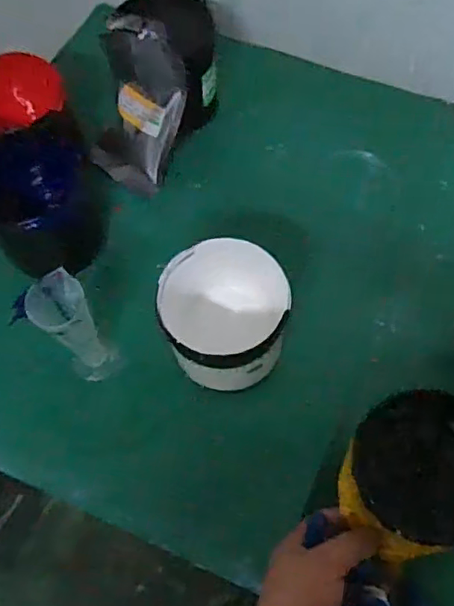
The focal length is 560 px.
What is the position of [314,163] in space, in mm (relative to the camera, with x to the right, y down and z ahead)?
(115, -181, 734)

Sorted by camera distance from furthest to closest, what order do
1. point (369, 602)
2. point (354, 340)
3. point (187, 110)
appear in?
1. point (187, 110)
2. point (354, 340)
3. point (369, 602)

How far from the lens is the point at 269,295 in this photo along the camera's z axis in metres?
0.61

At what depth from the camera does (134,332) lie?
0.64 meters

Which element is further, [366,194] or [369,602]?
[366,194]

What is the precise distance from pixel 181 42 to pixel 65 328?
1.166ft

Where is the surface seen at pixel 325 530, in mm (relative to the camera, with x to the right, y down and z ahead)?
(81, 187, 446)

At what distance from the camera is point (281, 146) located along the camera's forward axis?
740mm

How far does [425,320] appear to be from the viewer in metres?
0.62

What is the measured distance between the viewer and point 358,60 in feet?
2.83

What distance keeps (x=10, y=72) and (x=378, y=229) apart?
1.529 feet

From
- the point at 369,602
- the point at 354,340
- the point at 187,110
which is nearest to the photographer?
the point at 369,602

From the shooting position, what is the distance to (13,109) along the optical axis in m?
0.67

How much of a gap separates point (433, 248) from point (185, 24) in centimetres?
38.4

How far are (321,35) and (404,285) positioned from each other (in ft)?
1.47

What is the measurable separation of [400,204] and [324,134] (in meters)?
0.14

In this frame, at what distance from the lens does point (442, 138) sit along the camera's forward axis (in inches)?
28.73

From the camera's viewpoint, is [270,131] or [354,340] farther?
[270,131]

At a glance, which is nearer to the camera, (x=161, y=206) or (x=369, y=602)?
(x=369, y=602)

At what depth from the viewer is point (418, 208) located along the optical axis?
0.70 m

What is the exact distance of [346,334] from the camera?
635 mm

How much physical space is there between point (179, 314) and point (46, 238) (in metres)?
0.18

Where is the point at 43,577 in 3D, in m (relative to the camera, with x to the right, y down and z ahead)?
(-0.391, 0.588, 1.184)
